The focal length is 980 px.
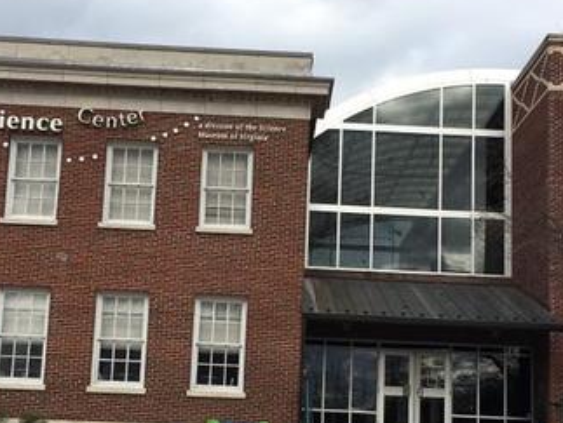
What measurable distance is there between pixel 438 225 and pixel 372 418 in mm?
5681

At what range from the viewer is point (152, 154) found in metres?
20.9

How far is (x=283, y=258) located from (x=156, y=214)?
2.80 meters

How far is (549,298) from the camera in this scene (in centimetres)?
2284

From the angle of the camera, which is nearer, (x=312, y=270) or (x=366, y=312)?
(x=366, y=312)

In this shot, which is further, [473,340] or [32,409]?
[473,340]

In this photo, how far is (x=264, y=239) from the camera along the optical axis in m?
20.4

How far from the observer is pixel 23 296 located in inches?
798

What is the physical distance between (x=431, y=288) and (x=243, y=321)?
642 cm

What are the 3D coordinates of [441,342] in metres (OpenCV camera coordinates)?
(3.95, 3.22, 24.01)

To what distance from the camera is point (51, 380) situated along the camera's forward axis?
64.6 feet

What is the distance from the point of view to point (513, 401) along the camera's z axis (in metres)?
23.9

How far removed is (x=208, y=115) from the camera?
68.6 ft

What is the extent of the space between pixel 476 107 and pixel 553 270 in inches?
248

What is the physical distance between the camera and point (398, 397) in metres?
24.0

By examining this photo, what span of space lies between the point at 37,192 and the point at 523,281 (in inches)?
484

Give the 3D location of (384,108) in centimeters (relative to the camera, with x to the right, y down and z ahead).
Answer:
(285, -283, 2729)

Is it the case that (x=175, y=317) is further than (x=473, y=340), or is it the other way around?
(x=473, y=340)

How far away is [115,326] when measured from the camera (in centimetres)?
2016

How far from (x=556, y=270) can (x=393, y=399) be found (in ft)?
16.6

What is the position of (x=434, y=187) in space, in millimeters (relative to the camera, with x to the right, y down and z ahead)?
(4176, -658, 26728)
